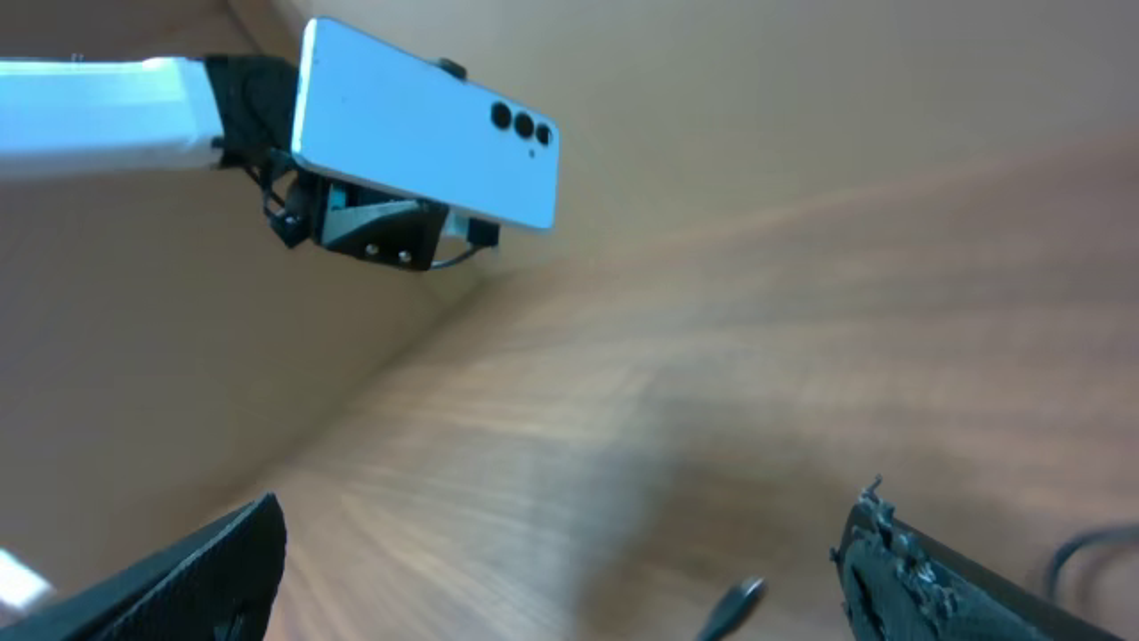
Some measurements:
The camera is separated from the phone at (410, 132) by 28 centimetres.
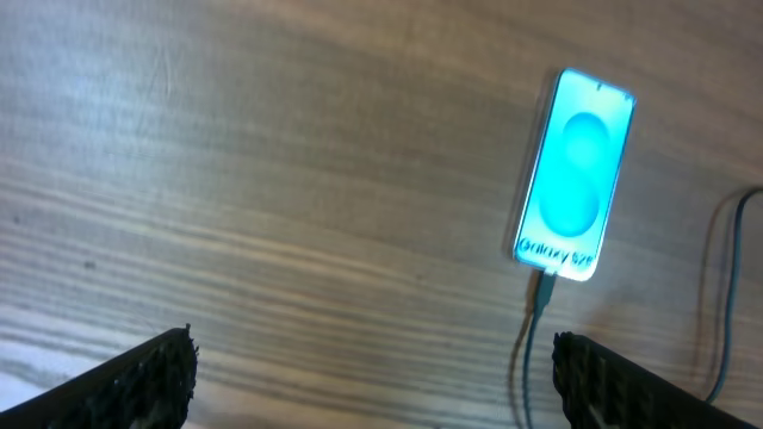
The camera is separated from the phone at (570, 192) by 28 centimetres.
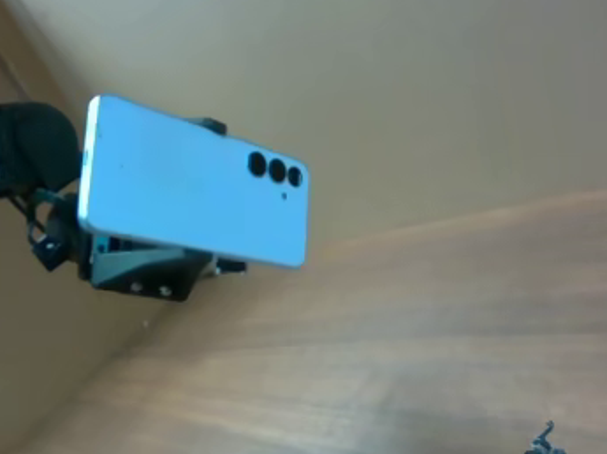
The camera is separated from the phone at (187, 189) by 31 centimetres.
